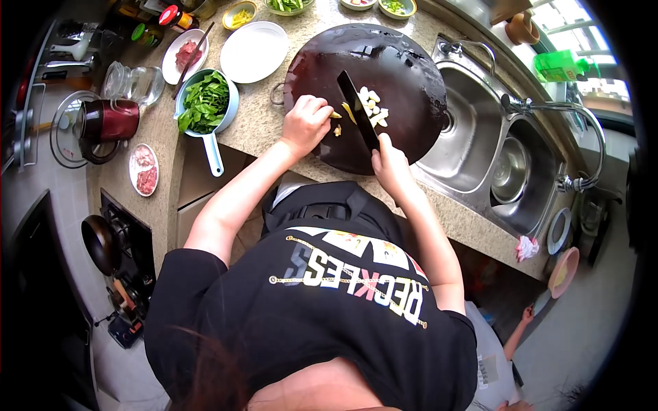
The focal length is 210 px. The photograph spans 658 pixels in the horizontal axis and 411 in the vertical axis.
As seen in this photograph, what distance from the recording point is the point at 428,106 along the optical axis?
0.401 meters

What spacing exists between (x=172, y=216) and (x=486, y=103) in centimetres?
120.6

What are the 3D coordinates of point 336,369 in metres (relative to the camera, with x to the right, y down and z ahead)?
(0.012, 0.145, 0.138)

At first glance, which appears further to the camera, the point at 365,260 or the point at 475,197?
the point at 475,197

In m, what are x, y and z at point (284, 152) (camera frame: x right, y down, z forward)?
(-0.068, -0.089, 0.378)

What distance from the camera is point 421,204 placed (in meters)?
0.334

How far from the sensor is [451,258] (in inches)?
12.46

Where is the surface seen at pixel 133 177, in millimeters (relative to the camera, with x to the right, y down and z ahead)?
(-683, -86, 536)

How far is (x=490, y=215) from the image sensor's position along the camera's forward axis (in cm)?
53.7

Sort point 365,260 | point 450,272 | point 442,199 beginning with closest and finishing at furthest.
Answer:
point 365,260 < point 450,272 < point 442,199

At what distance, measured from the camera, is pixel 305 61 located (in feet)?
1.300

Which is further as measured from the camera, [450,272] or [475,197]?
[475,197]

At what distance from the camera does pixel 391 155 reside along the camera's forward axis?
1.151 feet

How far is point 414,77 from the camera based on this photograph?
15.15 inches

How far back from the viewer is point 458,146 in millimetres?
617

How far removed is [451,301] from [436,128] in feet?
1.204

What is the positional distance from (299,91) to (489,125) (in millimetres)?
685

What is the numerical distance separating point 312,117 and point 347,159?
12.7 centimetres

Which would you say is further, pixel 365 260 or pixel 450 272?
pixel 450 272

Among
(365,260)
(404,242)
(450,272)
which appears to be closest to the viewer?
(365,260)

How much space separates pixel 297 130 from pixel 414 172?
0.336m

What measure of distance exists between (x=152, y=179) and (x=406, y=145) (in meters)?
0.750

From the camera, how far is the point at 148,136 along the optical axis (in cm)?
51.3
